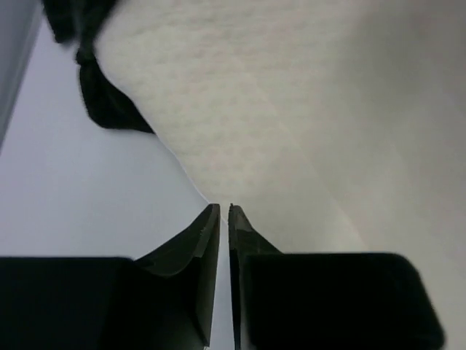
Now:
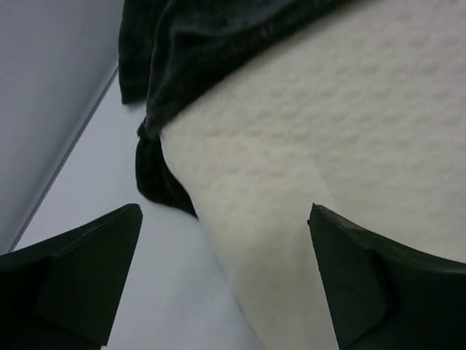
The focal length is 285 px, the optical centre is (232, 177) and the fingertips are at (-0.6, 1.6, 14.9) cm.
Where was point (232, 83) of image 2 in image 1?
out of view
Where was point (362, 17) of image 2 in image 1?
out of view
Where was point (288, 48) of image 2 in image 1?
out of view
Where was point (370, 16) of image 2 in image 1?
out of view
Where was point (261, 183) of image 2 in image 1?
[185, 66]
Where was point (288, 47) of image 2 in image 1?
out of view
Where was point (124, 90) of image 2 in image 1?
[54, 27]
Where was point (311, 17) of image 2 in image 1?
out of view
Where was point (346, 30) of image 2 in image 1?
out of view
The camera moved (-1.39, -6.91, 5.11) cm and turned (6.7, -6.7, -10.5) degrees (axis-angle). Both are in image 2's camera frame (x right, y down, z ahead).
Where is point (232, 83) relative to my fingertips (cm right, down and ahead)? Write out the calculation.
Match in image 1: out of view, so can't triangulate
Estimated depth ≈ 20.2 cm
Right of the camera = (x − centre x) × depth ÷ focal length = (232 − 232) × 20.2 ÷ 285 = 0.0 cm
Down from the camera = (y − centre y) × depth ÷ focal length = (83 − 177) × 20.2 ÷ 285 = -6.7 cm
Offset = (right, down, depth) − fingertips = (0.0, -6.7, 20.2) − (-0.6, 1.6, 14.9) = (0.6, -8.3, 5.3) cm
Would the fingertips close on that exact spot? no
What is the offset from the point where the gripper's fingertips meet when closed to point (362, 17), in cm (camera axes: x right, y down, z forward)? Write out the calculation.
Match in image 1: out of view, so can't triangulate
Estimated depth ≈ 16.7 cm
Right of the camera ≈ 7.8 cm
Down from the camera ≈ -9.5 cm
Offset = (right, down, depth) − fingertips = (7.8, -9.5, 16.7) − (-0.6, 1.6, 14.9) = (8.4, -11.1, 1.8) cm
Would the fingertips close on that exact spot? no
